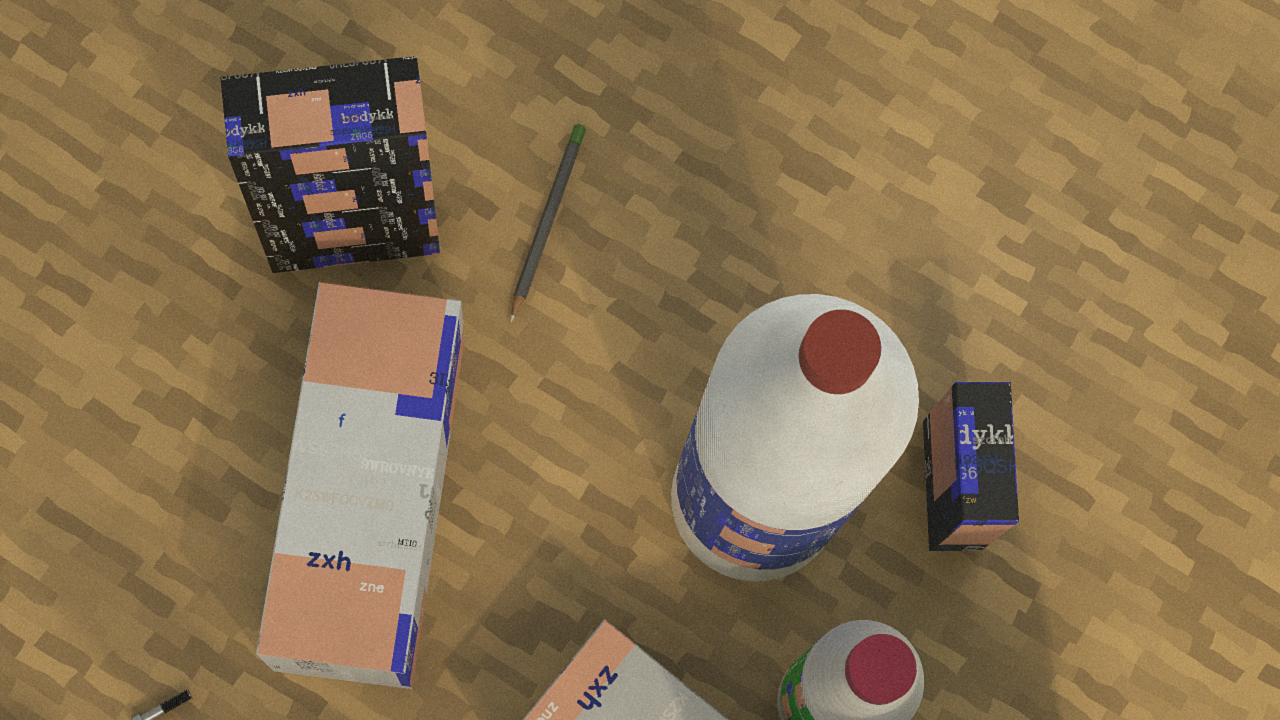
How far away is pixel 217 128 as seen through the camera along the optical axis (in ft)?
3.781

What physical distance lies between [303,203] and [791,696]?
33.7cm

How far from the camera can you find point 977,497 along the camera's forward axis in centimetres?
103.5

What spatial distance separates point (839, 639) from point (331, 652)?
0.240 meters

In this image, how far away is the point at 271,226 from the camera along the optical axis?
1059 mm

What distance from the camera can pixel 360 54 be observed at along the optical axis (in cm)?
116.8

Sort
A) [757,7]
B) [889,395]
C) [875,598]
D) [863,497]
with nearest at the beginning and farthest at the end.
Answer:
[889,395] < [863,497] < [875,598] < [757,7]

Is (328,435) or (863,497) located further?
(328,435)

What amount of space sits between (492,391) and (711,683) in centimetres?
19.1

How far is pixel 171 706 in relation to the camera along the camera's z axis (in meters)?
1.068

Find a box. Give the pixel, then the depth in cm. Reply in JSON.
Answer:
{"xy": [363, 486], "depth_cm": 103.1}

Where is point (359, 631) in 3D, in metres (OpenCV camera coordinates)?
(-0.133, 0.129, 1.013)

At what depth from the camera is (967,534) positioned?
1.068 metres

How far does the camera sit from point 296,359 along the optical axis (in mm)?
1123

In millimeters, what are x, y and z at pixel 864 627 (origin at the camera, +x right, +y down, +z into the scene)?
(103, 123, 980)

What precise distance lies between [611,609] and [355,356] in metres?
0.188

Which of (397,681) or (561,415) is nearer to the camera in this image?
(397,681)

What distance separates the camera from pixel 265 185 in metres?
1.001
